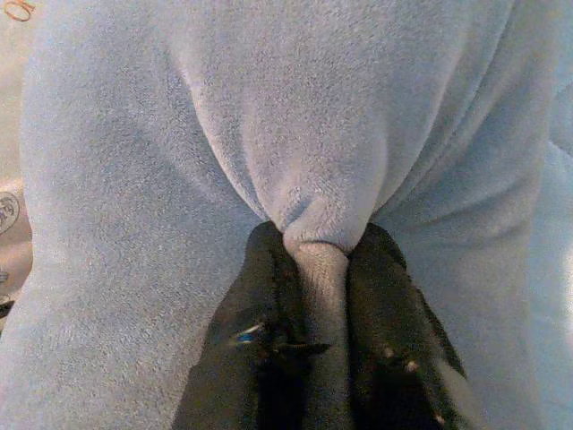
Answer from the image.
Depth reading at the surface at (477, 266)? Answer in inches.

4.3 in

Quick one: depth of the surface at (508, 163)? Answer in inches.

4.0 in

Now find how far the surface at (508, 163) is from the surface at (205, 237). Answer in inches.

3.5 in

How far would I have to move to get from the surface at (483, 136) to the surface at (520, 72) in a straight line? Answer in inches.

0.7 in

